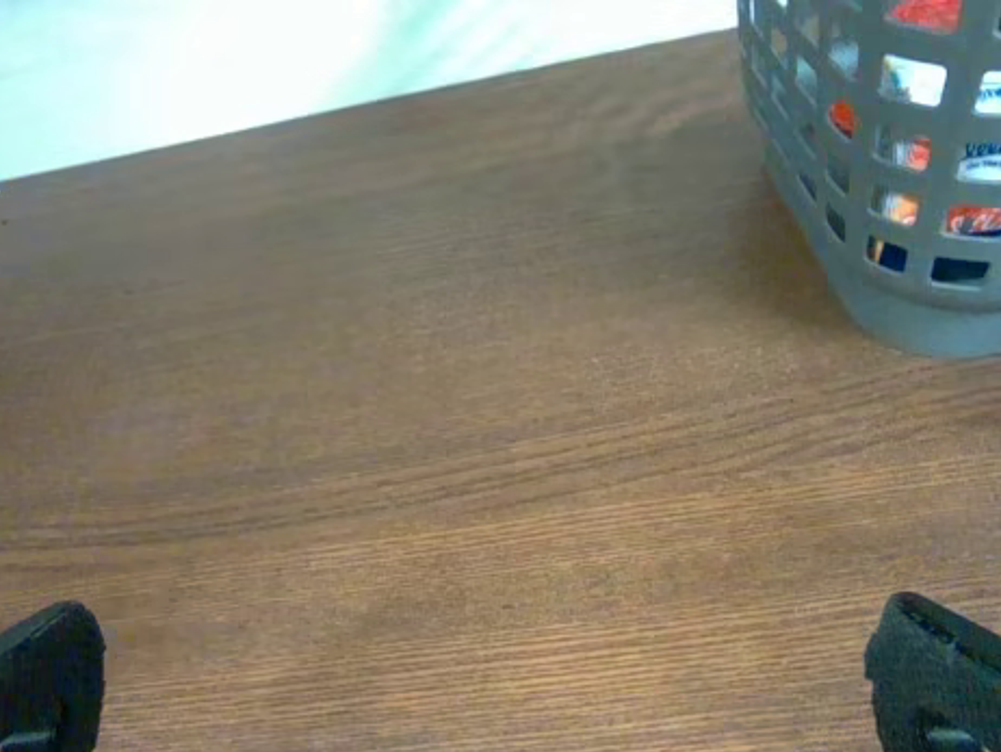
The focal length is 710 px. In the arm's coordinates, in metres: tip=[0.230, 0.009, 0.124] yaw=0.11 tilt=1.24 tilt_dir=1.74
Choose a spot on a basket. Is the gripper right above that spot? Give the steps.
Basket: pixel (989, 144)
Where the gripper would land: below the picture
Gap right in the picture ≈ 0.141 m
Gap up in the picture ≈ 0.162 m
Picture right, in the arm's axes = (cos(yaw), sin(yaw)) = (cos(0.11), sin(0.11)) = (0.994, 0.110)
Picture up, in the arm's axes = (-sin(yaw), cos(yaw)) = (-0.110, 0.994)
Move = gap right × picture right + gap up × picture up = 0.141 × (0.994, 0.110) + 0.162 × (-0.110, 0.994) = (0.122, 0.177) m
New position = tip + move = (0.230, 0.009) + (0.122, 0.177) = (0.352, 0.186) m
Length of the move = √(0.122² + 0.177²) = 0.215 m
Lined up (within 0.02 m)? 0.215 ≥ 0.02, so no
